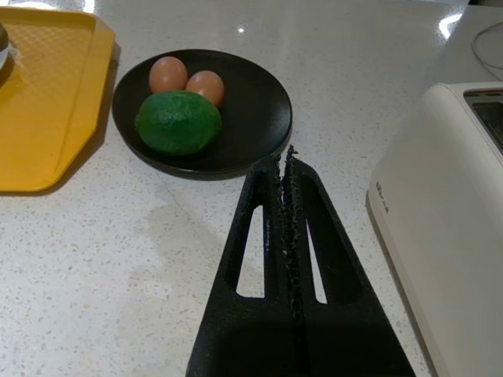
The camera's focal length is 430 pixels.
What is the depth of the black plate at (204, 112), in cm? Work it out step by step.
Actual size ≈ 19.9 cm
Endpoints: (113, 112), (291, 112)
Apparent size = 291 - 113 = 178 px
Depth = focal length × actual size / apparent size = 430 × 19.9 / 178 = 48.1 cm
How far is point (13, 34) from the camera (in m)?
0.547
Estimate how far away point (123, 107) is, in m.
0.476
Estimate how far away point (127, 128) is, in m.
0.458
